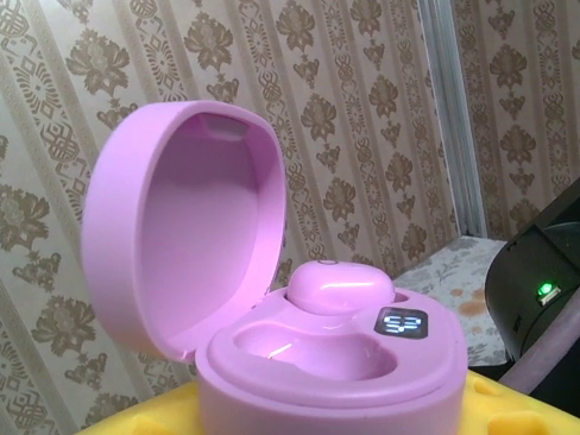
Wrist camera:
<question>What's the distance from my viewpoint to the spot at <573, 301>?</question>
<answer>I'd estimate 11.4 cm.</answer>
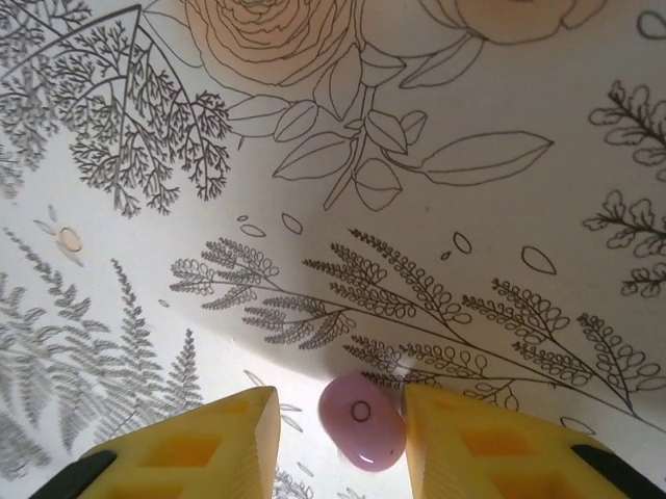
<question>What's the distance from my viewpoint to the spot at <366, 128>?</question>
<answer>I'd estimate 7.3 cm.</answer>
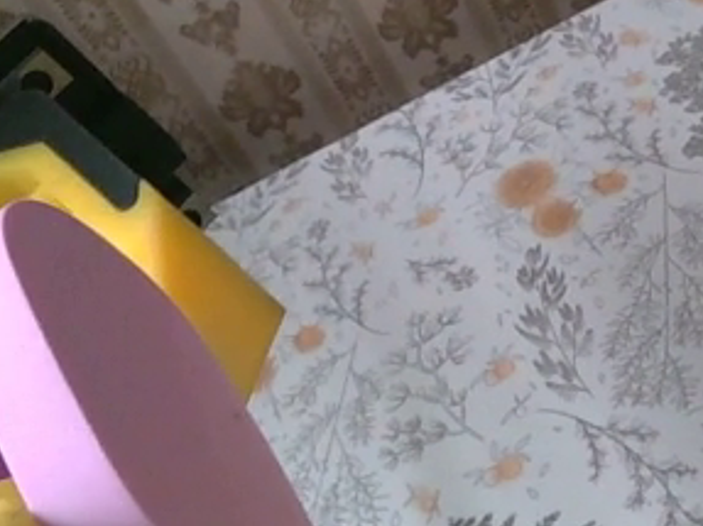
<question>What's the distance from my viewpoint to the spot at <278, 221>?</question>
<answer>I'd estimate 68.6 cm.</answer>
